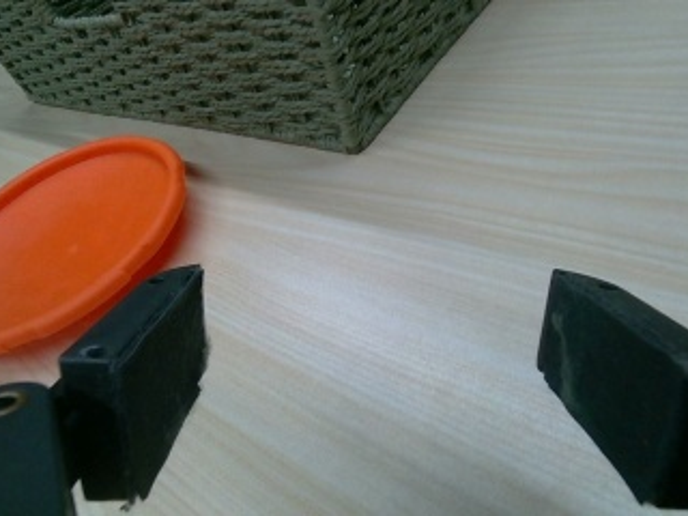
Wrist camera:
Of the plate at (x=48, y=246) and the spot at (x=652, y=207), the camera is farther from the plate at (x=48, y=246).
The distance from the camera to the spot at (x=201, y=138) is 299 millimeters.
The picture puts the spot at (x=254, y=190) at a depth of 248 millimeters.
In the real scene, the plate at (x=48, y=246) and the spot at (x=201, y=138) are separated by 111 millimeters, point to point.
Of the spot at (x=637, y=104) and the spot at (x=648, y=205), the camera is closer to the spot at (x=648, y=205).
